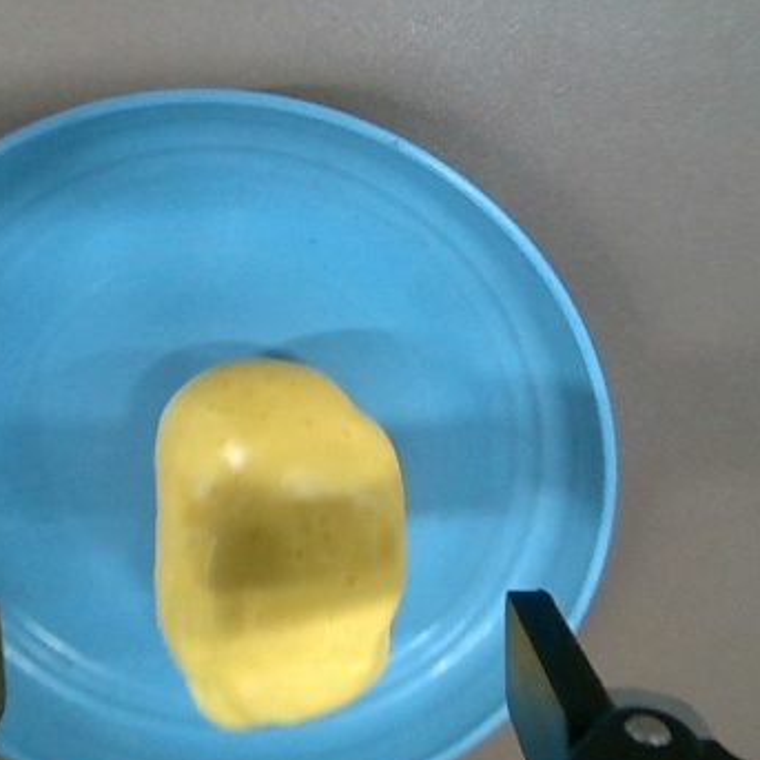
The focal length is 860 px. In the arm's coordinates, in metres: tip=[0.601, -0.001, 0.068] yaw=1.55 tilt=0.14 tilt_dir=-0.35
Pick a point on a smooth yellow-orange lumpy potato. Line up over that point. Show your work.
Smooth yellow-orange lumpy potato: pixel (278, 572)
Going straight down, the gripper lands at: (266, 541)
Offset right in the image ~ 0.003 m
Offset up in the image ~ -0.007 m
Image right, in the arm's axes = (cos(yaw), sin(yaw)) = (cos(1.55), sin(1.55)) = (0.021, 1.000)
Image up, in the arm's axes = (-sin(yaw), cos(yaw)) = (-1.000, 0.021)
Move = offset right * image right + offset up * image up = 0.003 * (0.021, 1.000) + (-0.007) * (-1.000, 0.021) = (0.007, 0.003) m
Goal = tip + move = (0.601, -0.001) + (0.007, 0.003) = (0.608, 0.002) m
Distance to move = sqrt(0.007**2 + 0.003**2) = 0.008 m
Lined up before moving (within 0.02 m)? 0.008 < 0.02, so yes
